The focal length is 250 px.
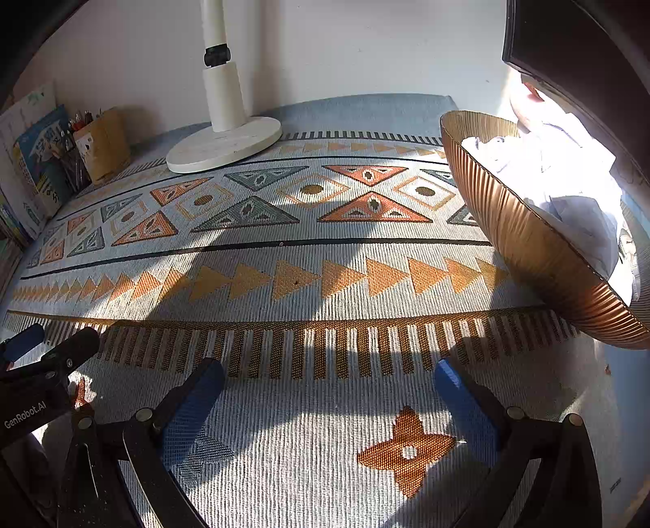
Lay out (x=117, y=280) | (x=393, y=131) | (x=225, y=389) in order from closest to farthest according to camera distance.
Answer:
(x=225, y=389) < (x=117, y=280) < (x=393, y=131)

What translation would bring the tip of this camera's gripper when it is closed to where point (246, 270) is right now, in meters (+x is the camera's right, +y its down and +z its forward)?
(-0.051, -0.047, 0.019)

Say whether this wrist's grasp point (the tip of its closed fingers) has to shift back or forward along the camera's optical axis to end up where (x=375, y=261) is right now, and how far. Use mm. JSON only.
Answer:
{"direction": "forward", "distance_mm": 21}

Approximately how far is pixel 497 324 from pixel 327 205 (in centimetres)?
14.5

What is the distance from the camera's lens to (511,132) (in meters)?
0.181

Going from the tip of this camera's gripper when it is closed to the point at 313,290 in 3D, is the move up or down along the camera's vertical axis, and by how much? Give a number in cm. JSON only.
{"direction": "up", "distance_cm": 3.5}

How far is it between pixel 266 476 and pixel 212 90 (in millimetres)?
379

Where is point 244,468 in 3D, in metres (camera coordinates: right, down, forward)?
(-0.036, 0.078, 0.084)

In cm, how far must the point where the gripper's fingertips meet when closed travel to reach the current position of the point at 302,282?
4.5

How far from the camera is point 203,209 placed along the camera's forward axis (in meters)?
0.189

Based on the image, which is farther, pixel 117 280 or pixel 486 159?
pixel 117 280

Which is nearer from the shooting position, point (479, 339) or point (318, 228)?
point (479, 339)

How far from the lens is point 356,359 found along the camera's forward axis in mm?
115

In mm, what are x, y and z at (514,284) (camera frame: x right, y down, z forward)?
(130, -2, 139)

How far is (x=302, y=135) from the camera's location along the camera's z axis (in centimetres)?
27.6

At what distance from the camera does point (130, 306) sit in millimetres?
132

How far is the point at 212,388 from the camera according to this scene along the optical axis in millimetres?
93

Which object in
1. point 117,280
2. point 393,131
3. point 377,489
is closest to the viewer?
point 377,489

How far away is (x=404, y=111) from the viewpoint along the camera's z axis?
0.955ft

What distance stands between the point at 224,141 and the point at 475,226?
28.5 cm

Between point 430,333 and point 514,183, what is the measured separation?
107 millimetres

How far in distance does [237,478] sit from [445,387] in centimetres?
10.0

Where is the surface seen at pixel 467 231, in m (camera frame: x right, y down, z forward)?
(0.108, -0.044, 0.169)

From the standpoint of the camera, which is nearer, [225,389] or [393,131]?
[225,389]

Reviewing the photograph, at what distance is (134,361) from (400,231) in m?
0.192

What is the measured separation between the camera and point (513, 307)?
0.128m

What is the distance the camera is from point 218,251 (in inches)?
6.23
